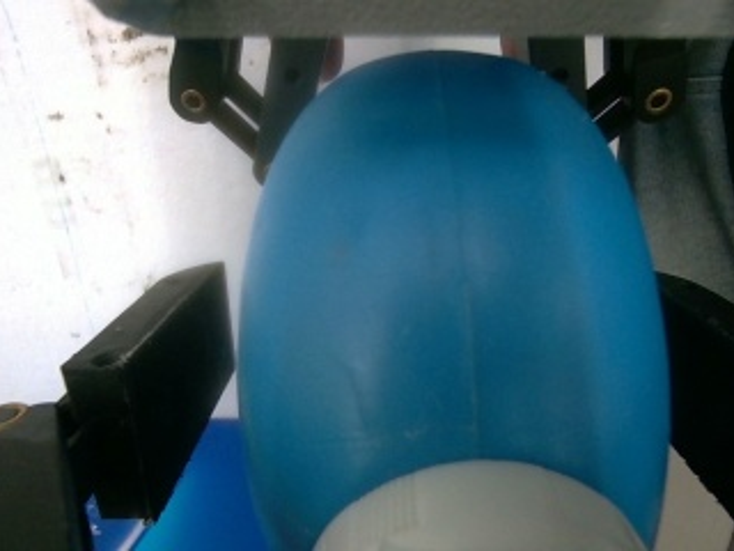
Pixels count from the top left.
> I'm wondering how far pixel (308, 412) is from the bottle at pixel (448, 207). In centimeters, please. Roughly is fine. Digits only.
3
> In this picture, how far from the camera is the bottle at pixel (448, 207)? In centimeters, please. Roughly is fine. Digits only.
6
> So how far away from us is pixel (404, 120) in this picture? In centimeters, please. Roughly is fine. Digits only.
7
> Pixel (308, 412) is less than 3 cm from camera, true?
nope
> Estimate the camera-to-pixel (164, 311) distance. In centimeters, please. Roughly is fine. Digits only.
8
